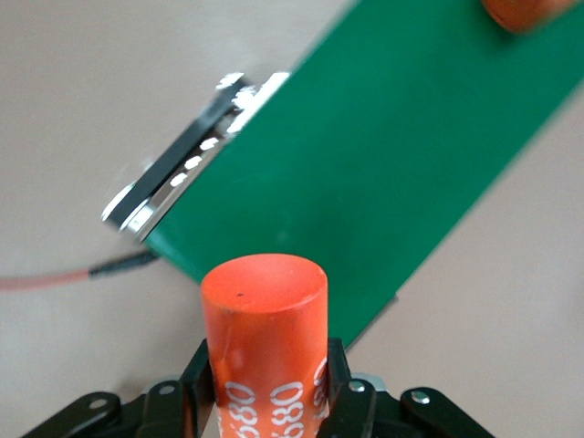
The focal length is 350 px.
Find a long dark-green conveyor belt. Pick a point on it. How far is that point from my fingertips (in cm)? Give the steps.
Where the fingertips would meet: at (272, 356), depth ≈ 16.4 cm
Long dark-green conveyor belt: at (401, 155), depth ≈ 22.4 cm
Forward = object depth - fingertip depth = 22.4 - 16.4 = 6.0 cm
Right of the fingertips ≈ 7.8 cm
Down from the fingertips ≈ -10.5 cm
Straight-line distance = √(forward² + right² + down²) = √(6.0² + 7.8² + (-10.5)²) = 14.4 cm
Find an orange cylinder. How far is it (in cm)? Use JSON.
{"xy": [265, 337], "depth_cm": 11.3}
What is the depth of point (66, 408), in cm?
10.5
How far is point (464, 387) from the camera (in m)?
0.358
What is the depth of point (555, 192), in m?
0.331
